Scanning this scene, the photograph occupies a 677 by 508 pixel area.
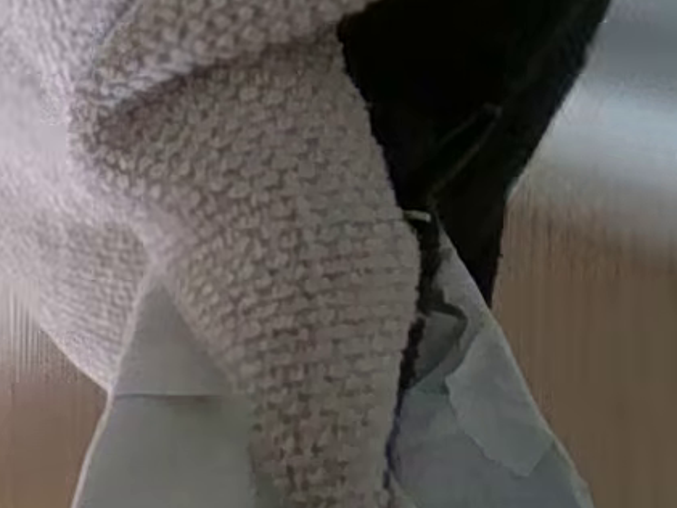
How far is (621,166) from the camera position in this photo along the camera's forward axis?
0.908 ft

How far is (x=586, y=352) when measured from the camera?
0.30 meters

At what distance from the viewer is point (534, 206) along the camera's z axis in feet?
0.99

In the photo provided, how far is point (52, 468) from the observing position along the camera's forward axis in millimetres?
545

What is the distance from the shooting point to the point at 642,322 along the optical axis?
0.948 feet

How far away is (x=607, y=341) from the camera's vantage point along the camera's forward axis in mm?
297

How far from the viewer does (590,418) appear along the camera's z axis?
306mm
